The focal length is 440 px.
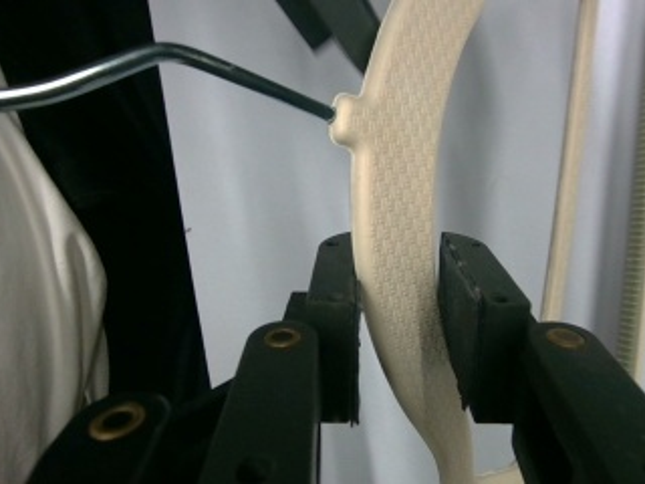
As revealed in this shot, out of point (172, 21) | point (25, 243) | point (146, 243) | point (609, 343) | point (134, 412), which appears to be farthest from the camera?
point (146, 243)

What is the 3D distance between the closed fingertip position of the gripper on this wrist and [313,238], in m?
0.06

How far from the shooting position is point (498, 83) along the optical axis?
158 mm

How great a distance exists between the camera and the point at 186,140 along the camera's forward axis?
174 mm

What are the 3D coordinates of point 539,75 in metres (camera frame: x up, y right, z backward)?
(0.062, 0.081, -0.156)

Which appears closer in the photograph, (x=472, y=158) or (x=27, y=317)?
(x=472, y=158)

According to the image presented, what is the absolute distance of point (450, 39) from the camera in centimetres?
7.0

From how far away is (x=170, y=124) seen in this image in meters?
0.17

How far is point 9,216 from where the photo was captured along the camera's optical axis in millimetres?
200

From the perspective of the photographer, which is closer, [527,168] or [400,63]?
[400,63]

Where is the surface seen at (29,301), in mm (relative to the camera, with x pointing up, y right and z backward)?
(-26, -125, -200)

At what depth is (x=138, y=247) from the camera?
0.23 meters

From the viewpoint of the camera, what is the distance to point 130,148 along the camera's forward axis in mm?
234

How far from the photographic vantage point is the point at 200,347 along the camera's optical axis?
169mm

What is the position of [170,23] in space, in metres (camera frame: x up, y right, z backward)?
(0.087, -0.060, -0.179)

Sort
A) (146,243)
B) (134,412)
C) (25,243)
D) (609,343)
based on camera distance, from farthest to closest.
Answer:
(146,243)
(25,243)
(609,343)
(134,412)

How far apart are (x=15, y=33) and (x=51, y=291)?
136 millimetres

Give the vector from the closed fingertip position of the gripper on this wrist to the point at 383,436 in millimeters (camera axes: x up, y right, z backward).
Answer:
(-63, 3, -44)

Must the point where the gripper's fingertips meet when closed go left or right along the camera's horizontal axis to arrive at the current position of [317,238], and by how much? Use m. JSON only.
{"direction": "left", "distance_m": 0.021}

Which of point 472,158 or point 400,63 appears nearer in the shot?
point 400,63

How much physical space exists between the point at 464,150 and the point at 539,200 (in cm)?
3.3

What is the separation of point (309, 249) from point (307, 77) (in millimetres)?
66

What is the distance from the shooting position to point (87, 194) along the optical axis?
215mm

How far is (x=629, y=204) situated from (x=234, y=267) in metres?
0.15

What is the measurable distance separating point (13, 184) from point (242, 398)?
20.0cm

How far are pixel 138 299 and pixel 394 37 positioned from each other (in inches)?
7.85

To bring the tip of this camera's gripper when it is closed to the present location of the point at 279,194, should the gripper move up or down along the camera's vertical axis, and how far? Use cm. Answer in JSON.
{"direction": "up", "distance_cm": 2.4}
